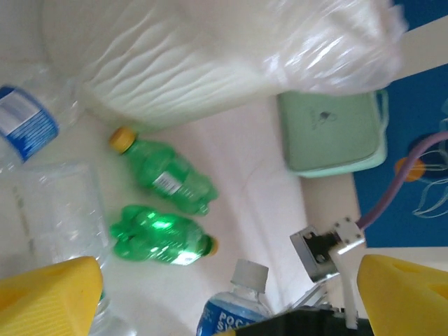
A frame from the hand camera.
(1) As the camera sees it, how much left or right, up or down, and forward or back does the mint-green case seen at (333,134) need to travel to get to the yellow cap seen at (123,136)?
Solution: Left: 372 millimetres, down: 43 millimetres, back: 342 millimetres
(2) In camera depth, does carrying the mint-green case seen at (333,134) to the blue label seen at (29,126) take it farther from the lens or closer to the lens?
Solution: Closer
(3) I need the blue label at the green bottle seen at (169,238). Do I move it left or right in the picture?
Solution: Right
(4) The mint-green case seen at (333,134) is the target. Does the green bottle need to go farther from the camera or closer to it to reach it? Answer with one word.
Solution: Farther
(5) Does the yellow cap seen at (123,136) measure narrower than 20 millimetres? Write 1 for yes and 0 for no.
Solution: 0
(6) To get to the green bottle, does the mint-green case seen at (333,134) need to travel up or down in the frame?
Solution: Down
